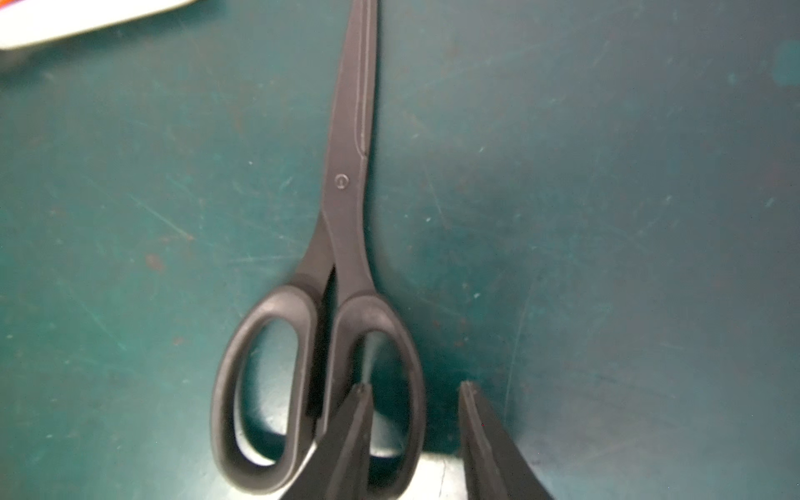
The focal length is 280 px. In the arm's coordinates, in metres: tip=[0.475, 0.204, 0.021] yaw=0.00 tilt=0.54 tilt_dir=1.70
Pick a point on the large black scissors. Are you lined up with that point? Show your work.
Large black scissors: at (293, 303)
Going straight down, the gripper lands at: (403, 405)
Gap right in the image ≈ -0.035 m
Gap up in the image ≈ 0.033 m
Image right, in the arm's axes = (cos(yaw), sin(yaw)) = (cos(0.00), sin(0.00)) = (1.000, 0.000)
Image up, in the arm's axes = (-sin(yaw), cos(yaw)) = (0.000, 1.000)
Move = gap right × image right + gap up × image up = -0.035 × (1.000, 0.000) + 0.033 × (0.000, 1.000) = (-0.035, 0.033) m
Goal = tip + move = (0.475, 0.204) + (-0.035, 0.033) = (0.440, 0.237) m
Distance to move = √((-0.035)² + 0.033²) = 0.048 m
Lined up (within 0.02 m)? 0.048 ≥ 0.02, so no
